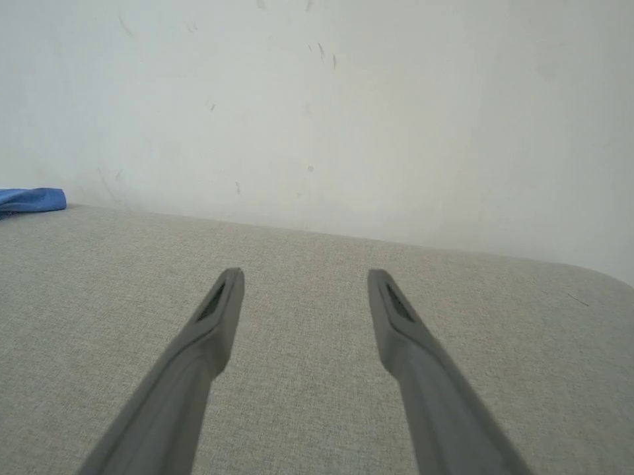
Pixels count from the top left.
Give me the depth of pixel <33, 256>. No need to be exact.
33 centimeters.
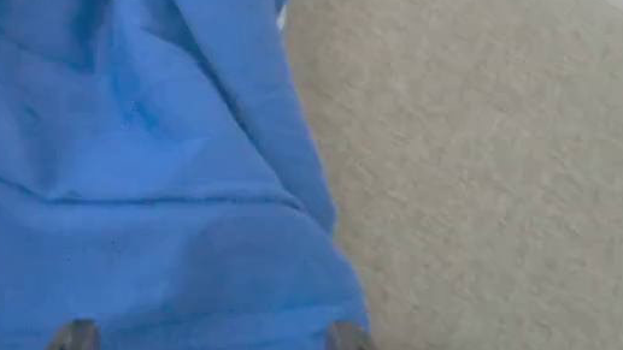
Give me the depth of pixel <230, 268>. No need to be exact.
14 centimeters.
